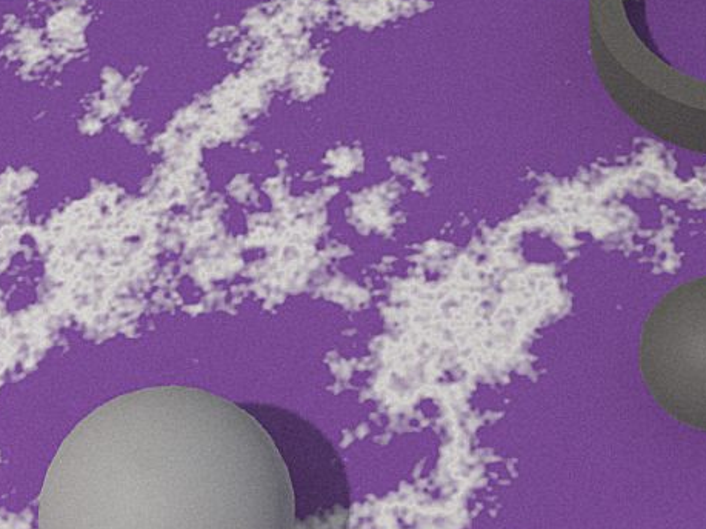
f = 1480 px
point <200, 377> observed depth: 0.445 meters
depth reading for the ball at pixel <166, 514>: 0.358 meters
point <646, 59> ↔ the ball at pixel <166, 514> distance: 0.202 meters
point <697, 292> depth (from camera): 0.391 meters
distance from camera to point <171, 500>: 0.359 meters
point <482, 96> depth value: 0.477 meters
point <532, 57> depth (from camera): 0.481 meters
